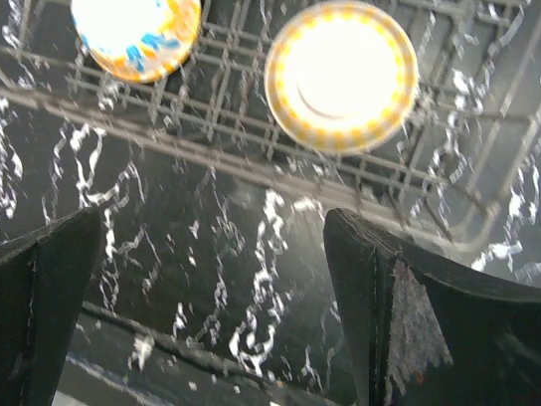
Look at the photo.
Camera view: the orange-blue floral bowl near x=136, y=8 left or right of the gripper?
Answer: Left.
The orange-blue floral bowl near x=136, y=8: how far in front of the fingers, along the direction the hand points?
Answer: 213 mm.
